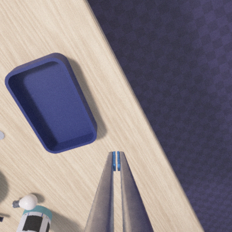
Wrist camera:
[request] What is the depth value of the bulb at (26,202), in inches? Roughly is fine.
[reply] 16 inches.
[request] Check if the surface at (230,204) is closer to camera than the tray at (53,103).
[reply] No.
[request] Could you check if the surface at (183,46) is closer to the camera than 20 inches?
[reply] No.
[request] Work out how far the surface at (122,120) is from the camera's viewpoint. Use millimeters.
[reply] 350 millimeters.
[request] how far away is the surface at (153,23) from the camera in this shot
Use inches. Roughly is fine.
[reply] 35 inches.
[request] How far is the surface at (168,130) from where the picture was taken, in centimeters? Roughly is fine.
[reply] 115 centimeters.
